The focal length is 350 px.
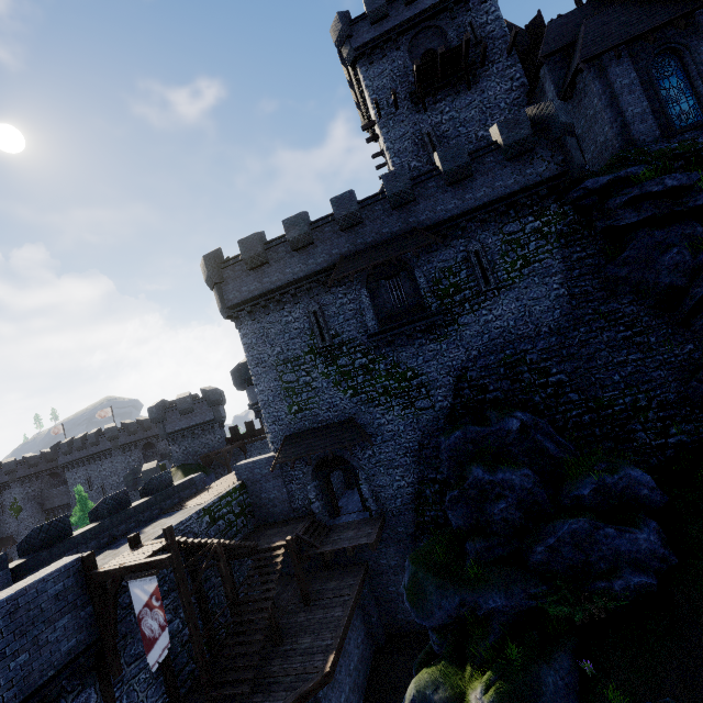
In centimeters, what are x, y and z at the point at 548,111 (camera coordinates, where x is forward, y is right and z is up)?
(1683, 944, 1149)

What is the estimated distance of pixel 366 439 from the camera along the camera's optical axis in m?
18.9

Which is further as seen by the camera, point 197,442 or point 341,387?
point 197,442

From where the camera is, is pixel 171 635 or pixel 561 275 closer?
pixel 171 635

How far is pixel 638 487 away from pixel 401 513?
35.3 feet

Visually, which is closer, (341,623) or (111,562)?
(111,562)

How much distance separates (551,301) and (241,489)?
786 inches

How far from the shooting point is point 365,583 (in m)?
18.8

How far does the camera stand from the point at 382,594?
19.4 m

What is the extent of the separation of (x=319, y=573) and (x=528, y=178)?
23703 mm

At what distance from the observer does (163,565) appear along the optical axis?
35.3 ft

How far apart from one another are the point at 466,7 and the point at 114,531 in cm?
3764

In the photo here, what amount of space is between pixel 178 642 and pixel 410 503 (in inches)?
467

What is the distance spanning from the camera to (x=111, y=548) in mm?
15367

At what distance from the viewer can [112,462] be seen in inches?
1884

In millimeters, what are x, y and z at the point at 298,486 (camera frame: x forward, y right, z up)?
(20734, -3143, -7937)

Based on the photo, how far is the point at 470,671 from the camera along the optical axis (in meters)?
11.9

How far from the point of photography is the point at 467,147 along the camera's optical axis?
23.7 m

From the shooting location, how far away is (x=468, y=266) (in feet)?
60.3

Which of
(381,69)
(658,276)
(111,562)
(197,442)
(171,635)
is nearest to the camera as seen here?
(111,562)

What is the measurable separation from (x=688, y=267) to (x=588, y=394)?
6599 mm

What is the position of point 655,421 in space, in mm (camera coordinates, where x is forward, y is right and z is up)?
(15352, 13265, -3046)

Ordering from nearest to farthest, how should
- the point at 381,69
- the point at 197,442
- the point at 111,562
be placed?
1. the point at 111,562
2. the point at 381,69
3. the point at 197,442
